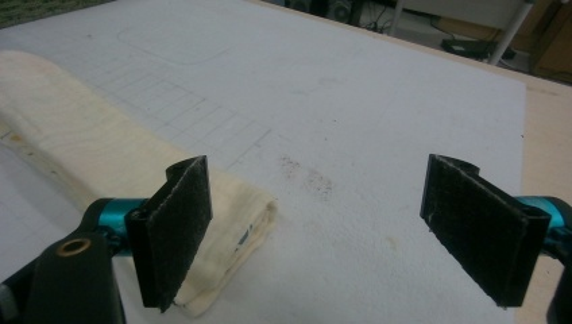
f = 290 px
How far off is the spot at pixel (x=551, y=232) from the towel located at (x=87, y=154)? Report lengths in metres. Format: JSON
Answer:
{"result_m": 0.231}
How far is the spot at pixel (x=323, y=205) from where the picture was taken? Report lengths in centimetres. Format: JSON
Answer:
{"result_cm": 20.3}
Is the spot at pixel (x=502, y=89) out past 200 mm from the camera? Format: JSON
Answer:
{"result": true}
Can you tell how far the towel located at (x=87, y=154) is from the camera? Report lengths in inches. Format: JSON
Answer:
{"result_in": 7.6}
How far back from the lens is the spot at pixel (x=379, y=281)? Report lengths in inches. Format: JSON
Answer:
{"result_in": 6.6}
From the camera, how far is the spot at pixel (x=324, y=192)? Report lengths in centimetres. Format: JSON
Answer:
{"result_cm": 21.2}
